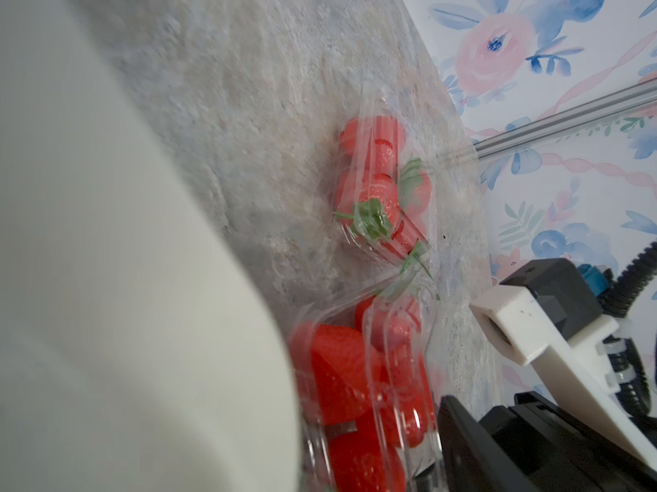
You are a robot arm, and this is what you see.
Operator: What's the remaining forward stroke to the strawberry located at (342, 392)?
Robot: 0.5 inches from the fingertips.
